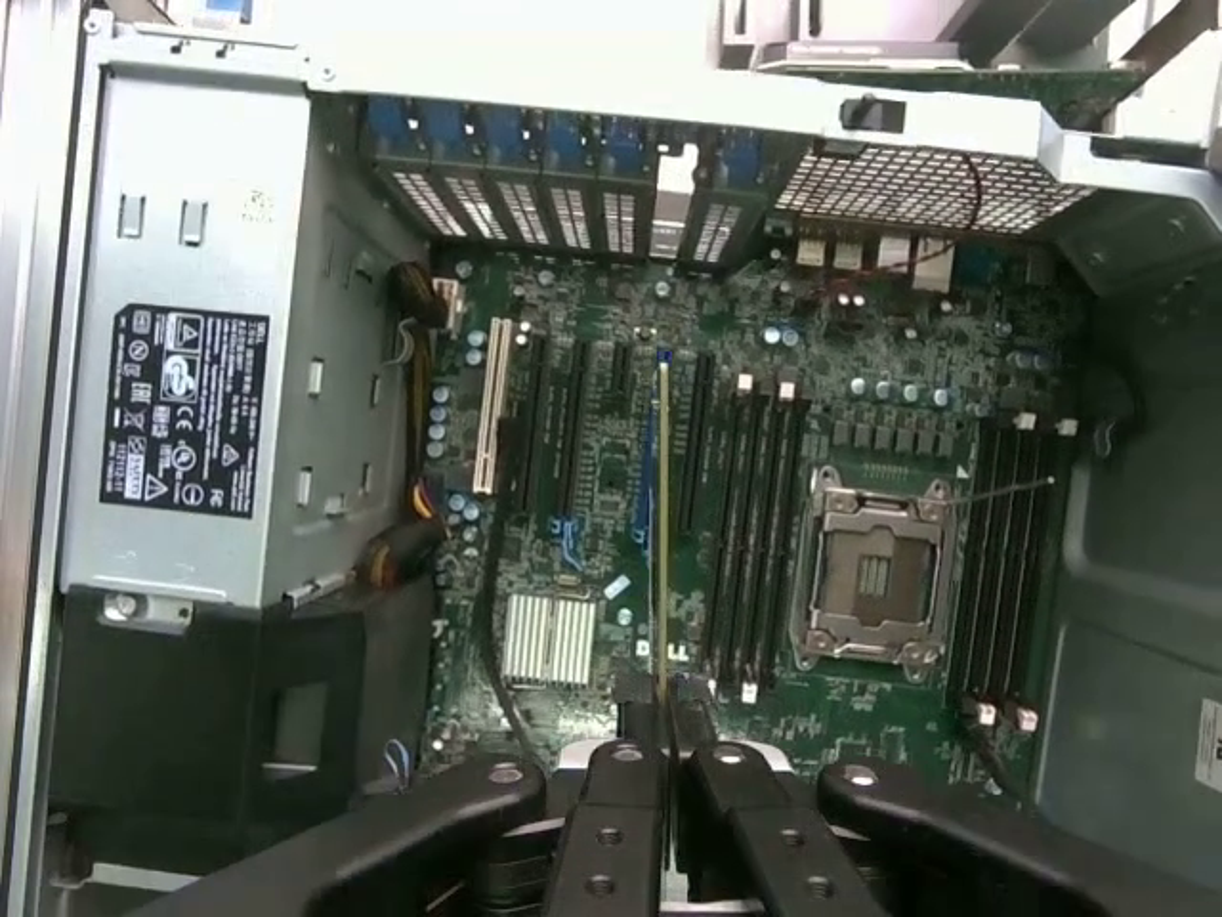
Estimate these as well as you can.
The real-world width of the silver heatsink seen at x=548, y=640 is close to 44 millimeters.
